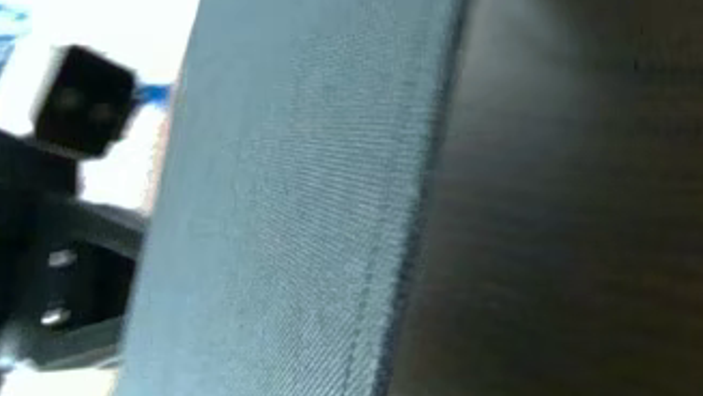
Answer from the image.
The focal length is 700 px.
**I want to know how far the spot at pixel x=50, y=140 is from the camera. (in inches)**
11.3 in

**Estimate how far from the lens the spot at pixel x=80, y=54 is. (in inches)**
11.3 in

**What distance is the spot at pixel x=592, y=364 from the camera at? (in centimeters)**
16.1 cm

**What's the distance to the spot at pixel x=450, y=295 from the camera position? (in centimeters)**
22.4 cm

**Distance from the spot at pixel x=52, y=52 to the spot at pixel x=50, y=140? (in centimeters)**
3.4 cm

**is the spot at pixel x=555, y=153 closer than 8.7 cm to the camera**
No

